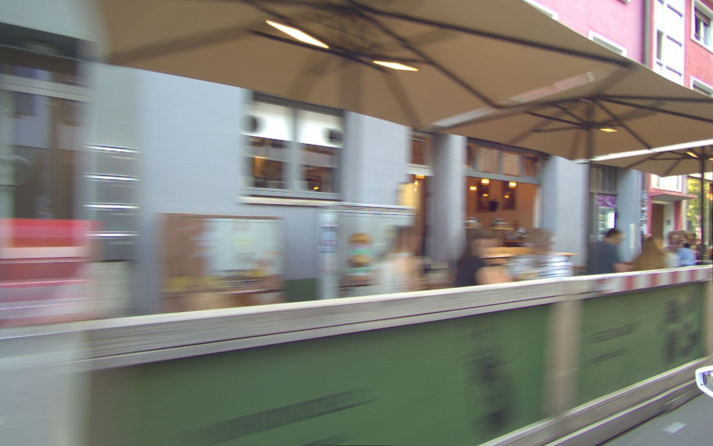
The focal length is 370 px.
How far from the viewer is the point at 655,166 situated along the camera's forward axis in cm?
798

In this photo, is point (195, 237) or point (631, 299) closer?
point (631, 299)

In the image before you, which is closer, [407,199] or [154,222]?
[154,222]

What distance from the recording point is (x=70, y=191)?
474 centimetres

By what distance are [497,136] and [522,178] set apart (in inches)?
154

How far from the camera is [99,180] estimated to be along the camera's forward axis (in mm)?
4247

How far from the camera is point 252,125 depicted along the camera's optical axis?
5529 mm

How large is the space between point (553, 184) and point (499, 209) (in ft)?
8.40

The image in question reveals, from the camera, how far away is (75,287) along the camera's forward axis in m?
4.29

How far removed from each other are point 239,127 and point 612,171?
37.2 feet

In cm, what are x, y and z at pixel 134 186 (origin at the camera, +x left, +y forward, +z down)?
(275, 448, -47)

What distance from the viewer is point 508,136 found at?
5570mm

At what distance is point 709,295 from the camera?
150 inches

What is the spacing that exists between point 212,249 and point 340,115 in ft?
9.03

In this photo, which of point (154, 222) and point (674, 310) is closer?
point (674, 310)

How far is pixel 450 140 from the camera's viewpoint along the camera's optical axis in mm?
7248

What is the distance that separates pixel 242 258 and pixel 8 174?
9.54 feet

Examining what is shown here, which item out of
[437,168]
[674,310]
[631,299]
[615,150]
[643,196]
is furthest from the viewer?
[643,196]

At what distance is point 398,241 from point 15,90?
498 centimetres

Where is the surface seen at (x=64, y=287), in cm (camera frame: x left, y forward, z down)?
(345, 428, 70)

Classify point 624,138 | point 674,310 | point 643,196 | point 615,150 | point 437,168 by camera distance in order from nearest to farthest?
point 674,310, point 624,138, point 615,150, point 437,168, point 643,196

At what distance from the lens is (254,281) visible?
4.91m

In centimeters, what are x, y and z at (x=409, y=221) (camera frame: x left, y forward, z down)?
(-84, 618, -7)
